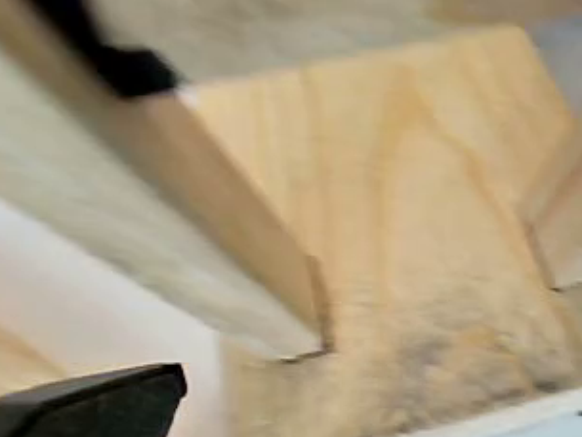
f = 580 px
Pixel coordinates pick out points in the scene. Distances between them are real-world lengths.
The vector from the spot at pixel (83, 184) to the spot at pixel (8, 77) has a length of 1.7 cm.
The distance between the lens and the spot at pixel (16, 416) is 7.0 cm.
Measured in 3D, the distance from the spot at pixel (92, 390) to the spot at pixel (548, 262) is 10.2 cm.
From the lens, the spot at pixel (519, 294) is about 13.1 cm away.
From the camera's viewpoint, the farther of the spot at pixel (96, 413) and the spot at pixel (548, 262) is the spot at pixel (548, 262).
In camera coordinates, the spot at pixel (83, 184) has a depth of 7.7 cm.
